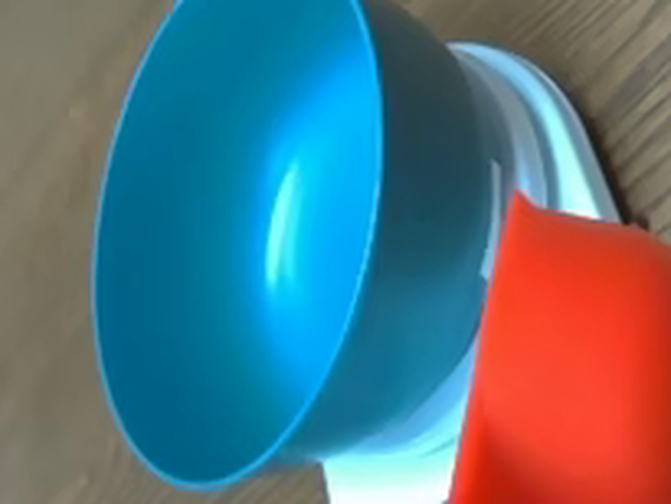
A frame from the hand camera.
Question: Pixel <639, 309> or pixel <8, 351>: which one is nearer the camera?
Answer: pixel <639, 309>

Question: depth of pixel <168, 351>
Give it in mm. No need to be exact.
Answer: around 389 millimetres

Question: What's the as-the-crow-flies distance from pixel <168, 351> to pixel <8, 351> (mm)? No need to be exact.
Answer: around 397 millimetres

Question: distance from camera to pixel <178, 119> (mm)? No need to be exact.
Answer: around 395 millimetres

Question: If I'm looking through this camera, how far away is pixel <158, 76> (mm)? No need to be exact.
Answer: around 386 millimetres

